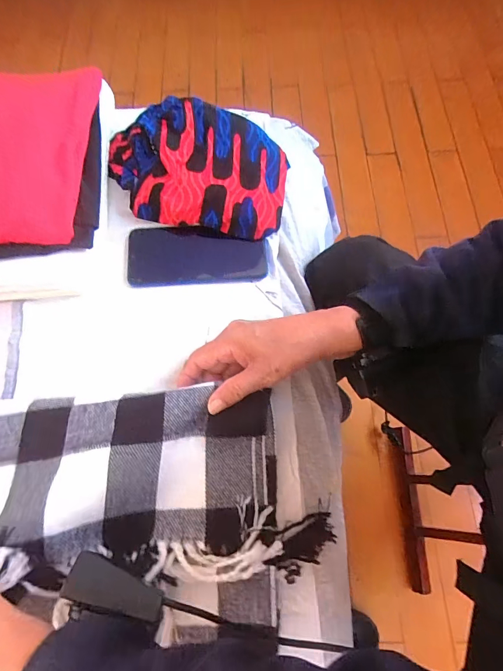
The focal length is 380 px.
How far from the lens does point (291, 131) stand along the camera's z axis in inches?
23.51

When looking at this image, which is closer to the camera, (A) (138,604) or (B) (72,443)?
(A) (138,604)

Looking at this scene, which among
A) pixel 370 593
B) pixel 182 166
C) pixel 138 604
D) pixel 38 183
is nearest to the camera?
pixel 138 604

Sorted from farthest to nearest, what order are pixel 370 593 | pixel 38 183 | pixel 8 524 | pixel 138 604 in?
pixel 370 593, pixel 38 183, pixel 8 524, pixel 138 604

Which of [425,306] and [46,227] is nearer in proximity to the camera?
[425,306]

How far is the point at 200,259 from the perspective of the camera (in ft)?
1.510

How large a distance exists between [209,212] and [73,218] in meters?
0.148

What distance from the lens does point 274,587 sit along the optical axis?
0.311m

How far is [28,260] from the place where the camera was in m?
0.413

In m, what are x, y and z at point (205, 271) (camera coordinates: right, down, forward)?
(-0.055, -0.075, 0.447)

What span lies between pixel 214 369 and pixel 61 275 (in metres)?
0.211

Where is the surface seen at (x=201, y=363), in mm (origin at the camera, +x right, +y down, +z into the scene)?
(-50, 28, 376)

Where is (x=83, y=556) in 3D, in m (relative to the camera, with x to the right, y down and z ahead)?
(-0.122, 0.161, 0.272)

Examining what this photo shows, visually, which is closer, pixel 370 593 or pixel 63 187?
pixel 63 187

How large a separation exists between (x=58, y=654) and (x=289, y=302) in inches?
14.18

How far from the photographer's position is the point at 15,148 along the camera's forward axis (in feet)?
1.313

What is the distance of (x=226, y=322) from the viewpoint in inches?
17.14

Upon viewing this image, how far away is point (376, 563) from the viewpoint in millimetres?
773

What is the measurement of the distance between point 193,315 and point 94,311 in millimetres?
115

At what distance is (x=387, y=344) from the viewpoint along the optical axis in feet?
1.217

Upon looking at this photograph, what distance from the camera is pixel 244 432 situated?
0.367 meters

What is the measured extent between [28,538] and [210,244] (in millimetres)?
350
